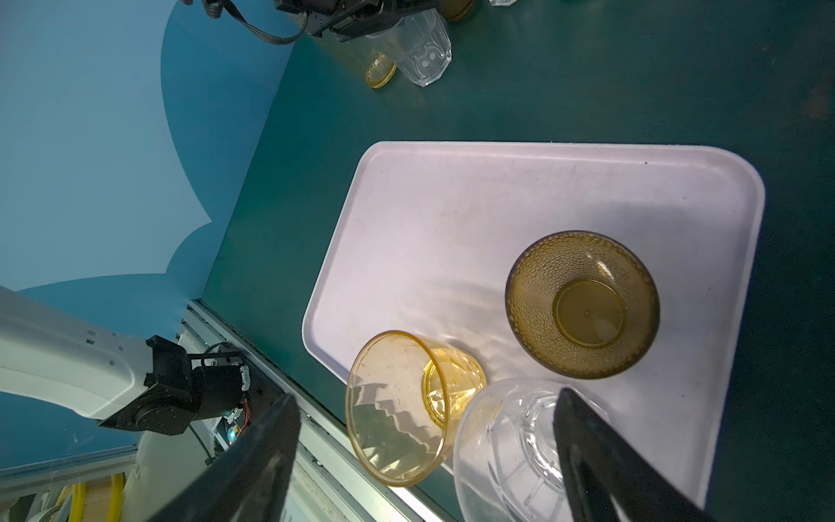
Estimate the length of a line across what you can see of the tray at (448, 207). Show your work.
Real size ≈ 38.8 cm
Edges: (346, 200), (737, 336)
Size in the image = sqrt((737 - 346)^2 + (336 - 200)^2) = 414 px
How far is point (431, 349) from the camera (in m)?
0.187
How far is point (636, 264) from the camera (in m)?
0.149
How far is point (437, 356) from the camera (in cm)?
18.5
